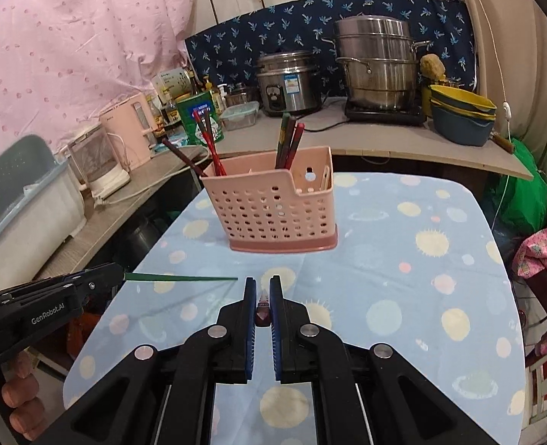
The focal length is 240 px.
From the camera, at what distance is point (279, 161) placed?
0.28m

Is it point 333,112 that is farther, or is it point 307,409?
point 333,112

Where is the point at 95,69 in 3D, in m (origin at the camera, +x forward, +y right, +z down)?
(0.568, -0.679, -0.602)

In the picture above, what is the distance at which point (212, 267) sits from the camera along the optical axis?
1.277 ft

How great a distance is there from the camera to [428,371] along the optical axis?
0.598ft

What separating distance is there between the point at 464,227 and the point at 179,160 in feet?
2.40

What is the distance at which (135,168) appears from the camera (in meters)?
0.72

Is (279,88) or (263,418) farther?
(279,88)

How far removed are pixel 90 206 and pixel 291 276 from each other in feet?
2.16

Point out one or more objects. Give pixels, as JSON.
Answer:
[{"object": "green chopstick", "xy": [182, 278]}]

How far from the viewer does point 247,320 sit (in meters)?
0.09

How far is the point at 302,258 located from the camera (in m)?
0.36

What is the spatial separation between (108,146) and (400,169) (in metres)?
0.92

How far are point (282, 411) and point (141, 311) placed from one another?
280 millimetres

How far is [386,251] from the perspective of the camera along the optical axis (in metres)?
0.33

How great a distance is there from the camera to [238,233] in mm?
384

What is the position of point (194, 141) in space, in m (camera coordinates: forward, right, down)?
(0.751, -0.270, -0.282)

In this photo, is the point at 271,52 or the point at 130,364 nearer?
the point at 130,364
